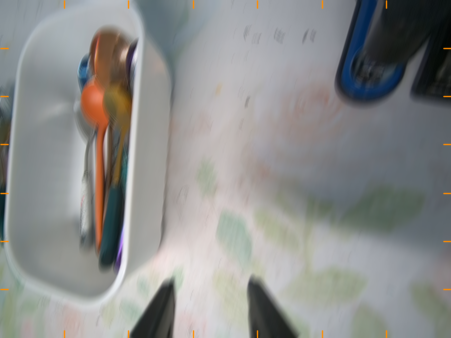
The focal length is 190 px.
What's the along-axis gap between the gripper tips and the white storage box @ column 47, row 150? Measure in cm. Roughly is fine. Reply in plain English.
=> The white storage box @ column 47, row 150 lies ahead of the gripper tips, along the gripper axis, by 15 centimetres.
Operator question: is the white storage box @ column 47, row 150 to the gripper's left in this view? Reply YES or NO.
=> YES
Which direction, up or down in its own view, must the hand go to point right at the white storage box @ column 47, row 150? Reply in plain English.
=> Pointing the TCP at the white storage box @ column 47, row 150 means moving it in the image up.
